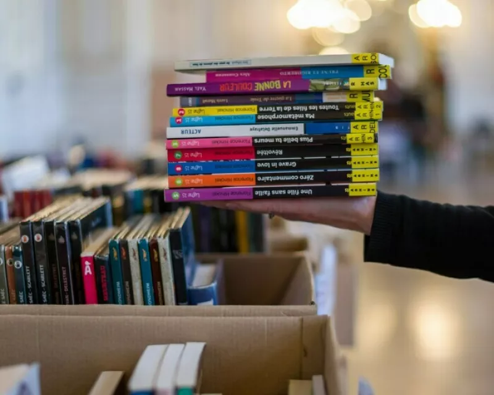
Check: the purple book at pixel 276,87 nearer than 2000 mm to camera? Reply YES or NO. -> YES
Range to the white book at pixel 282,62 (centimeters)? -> The depth is 87.9 cm.
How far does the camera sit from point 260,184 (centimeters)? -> Point 260,184 sits about 89.7 cm away.
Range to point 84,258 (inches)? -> Around 35.4 in.
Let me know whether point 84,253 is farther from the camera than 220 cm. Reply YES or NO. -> NO
